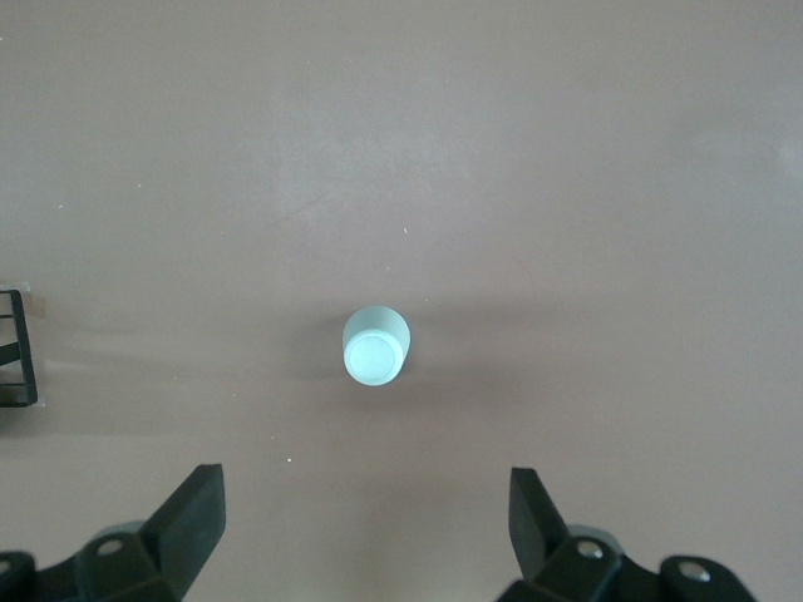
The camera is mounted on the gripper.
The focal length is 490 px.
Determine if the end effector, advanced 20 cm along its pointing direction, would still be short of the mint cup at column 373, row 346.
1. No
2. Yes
2

